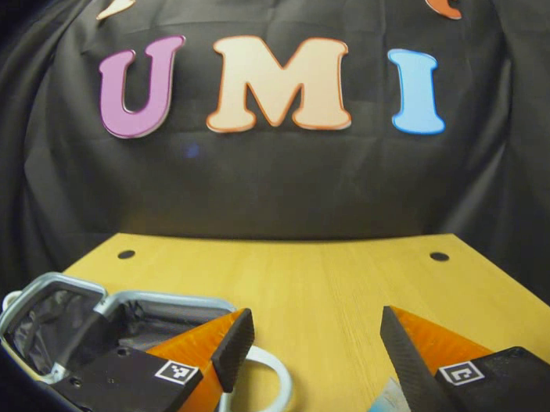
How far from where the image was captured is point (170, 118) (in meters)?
0.564

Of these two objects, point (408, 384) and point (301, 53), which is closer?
point (408, 384)

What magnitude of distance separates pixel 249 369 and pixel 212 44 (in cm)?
75.5

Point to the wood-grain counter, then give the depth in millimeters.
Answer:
(321, 288), 458 millimeters

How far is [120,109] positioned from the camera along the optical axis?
55.6cm

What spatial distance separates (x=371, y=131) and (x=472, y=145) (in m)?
0.347

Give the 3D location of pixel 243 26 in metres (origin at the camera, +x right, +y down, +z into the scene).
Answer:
(-0.110, -0.522, 0.486)

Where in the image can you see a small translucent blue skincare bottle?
(384, 409)

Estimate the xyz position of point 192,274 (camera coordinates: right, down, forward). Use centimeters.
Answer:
(-19.1, 17.2, 52.3)

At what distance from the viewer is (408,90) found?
0.530 metres

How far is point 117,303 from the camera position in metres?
0.325

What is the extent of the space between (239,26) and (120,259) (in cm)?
75.8

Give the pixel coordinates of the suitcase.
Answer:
[55, 295]

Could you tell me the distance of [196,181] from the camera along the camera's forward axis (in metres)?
0.628

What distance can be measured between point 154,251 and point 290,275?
38.9 centimetres

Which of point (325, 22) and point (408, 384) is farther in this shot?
point (325, 22)

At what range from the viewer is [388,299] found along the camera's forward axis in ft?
1.301

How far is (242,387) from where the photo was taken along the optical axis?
0.239 meters

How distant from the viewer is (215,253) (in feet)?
2.023

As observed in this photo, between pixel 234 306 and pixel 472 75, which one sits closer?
pixel 234 306
